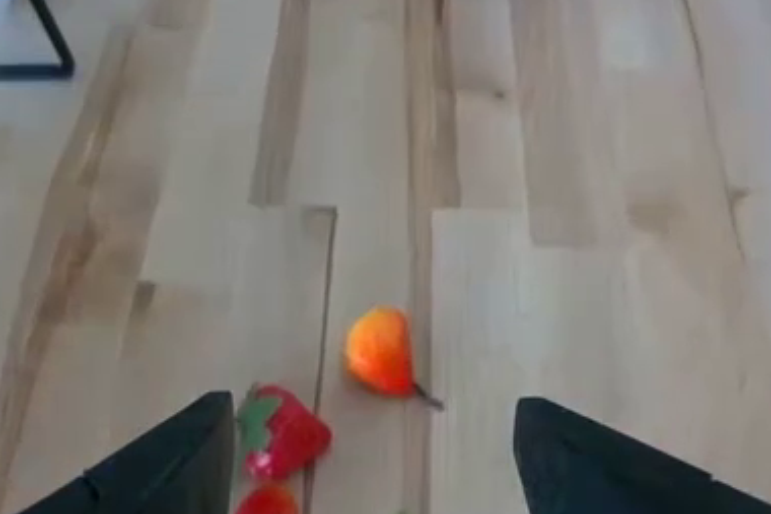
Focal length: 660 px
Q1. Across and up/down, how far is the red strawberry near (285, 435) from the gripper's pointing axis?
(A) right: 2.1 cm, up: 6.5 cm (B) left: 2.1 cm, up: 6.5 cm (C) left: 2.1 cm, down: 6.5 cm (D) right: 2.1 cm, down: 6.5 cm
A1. C

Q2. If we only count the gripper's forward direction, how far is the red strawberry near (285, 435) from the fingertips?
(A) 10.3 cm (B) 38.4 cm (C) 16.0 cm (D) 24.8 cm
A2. A

